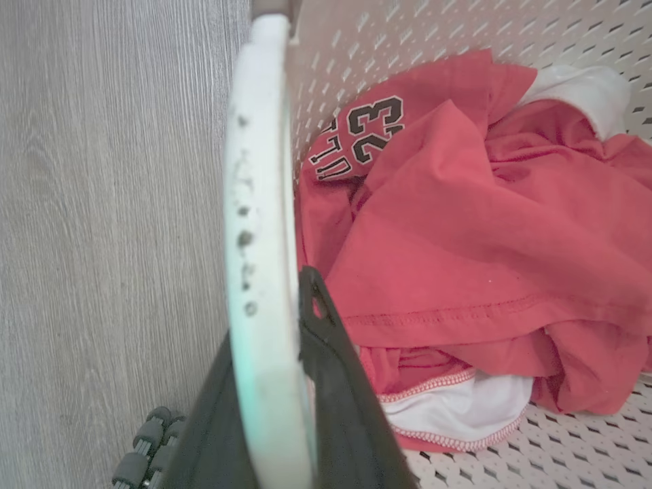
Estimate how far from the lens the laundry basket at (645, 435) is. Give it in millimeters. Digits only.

178

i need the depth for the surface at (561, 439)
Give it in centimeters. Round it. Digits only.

18

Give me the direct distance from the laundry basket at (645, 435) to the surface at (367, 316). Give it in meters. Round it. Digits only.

0.16

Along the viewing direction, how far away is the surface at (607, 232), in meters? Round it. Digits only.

0.18

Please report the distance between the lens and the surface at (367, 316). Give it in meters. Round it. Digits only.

0.16

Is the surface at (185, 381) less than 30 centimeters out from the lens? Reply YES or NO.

NO.

